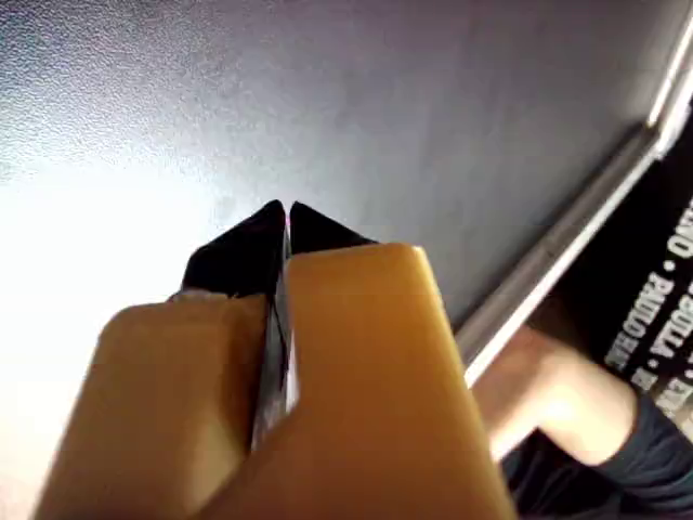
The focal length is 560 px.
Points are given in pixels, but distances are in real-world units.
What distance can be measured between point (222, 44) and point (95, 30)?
4.4 cm

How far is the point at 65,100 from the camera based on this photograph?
0.585 feet

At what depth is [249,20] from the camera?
20.1cm

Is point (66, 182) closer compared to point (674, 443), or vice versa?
point (66, 182)

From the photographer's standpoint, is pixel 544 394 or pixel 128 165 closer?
pixel 128 165

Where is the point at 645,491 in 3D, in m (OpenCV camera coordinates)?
(0.333, 0.238, 0.626)

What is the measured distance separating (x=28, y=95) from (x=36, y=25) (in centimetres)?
2.1

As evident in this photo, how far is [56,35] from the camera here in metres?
0.166

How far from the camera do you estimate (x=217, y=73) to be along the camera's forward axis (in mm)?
205

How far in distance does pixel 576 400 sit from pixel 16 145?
1.870 ft

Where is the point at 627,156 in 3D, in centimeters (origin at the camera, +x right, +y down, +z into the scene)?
(24.6, -11.1, 49.6)

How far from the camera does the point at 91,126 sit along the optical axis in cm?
18.8

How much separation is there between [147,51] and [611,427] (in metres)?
0.597

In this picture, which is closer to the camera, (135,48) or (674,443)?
(135,48)

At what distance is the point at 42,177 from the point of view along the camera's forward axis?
0.188m

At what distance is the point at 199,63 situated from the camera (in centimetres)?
19.9

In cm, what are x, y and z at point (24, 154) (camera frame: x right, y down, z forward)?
(-10.7, -4.1, 18.0)

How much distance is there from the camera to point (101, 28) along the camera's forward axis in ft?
0.567

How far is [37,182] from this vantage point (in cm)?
18.8

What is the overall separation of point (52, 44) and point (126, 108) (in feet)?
0.100
